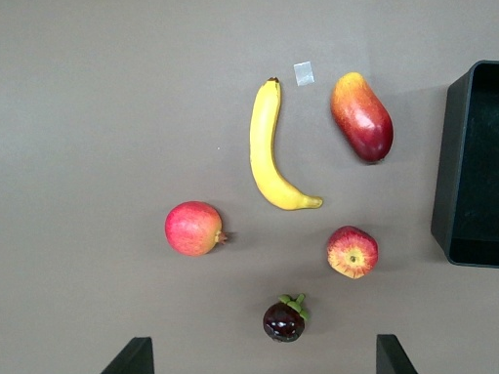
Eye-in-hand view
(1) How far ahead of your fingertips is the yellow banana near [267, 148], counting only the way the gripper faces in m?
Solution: 0.374
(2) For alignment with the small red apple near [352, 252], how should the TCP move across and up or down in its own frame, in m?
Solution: right 0.091; down 0.036
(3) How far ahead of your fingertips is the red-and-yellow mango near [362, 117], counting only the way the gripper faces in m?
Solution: 0.335
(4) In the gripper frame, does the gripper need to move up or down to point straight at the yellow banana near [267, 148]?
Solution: up
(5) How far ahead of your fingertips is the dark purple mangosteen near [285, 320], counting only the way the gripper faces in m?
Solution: 0.363
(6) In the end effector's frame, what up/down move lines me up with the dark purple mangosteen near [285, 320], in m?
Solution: down 0.140
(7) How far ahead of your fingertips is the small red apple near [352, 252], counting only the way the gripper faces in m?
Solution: 0.343
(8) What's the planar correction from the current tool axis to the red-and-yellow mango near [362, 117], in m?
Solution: right 0.102; up 0.141
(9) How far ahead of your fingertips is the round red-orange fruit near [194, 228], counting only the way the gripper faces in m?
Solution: 0.346
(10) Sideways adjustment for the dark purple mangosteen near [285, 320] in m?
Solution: right 0.002
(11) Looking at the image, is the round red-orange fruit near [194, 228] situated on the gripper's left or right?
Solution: left
